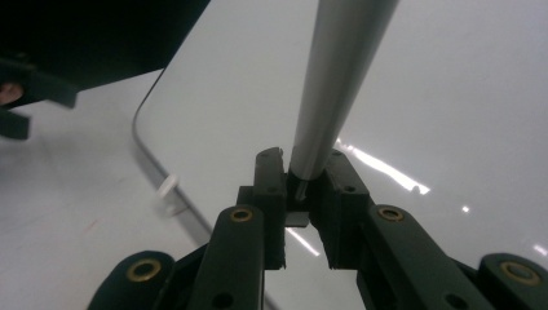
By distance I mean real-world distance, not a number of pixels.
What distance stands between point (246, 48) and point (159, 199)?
0.163 metres

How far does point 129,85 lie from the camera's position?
459 mm

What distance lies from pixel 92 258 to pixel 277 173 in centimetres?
20.9

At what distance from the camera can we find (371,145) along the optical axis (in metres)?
0.163

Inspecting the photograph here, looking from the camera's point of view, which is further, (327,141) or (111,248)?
(111,248)

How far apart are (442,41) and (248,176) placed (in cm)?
14.6

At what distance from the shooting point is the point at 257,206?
0.257 feet

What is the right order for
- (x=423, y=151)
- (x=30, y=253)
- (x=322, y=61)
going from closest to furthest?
(x=322, y=61) → (x=423, y=151) → (x=30, y=253)

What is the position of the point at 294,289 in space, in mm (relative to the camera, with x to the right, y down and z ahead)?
(12, 76, 157)

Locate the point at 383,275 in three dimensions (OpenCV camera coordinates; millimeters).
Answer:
(25, 28, 65)

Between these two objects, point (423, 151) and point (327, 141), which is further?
point (423, 151)

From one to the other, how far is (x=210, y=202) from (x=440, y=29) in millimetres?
188

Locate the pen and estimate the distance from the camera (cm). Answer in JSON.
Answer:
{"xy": [336, 71], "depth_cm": 5.5}

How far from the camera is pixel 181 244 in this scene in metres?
0.230

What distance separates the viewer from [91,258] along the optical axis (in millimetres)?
220

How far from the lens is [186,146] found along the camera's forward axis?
0.809 feet

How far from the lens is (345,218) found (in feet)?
0.249

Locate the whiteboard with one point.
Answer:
(453, 97)

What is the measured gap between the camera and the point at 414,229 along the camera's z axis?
0.065m
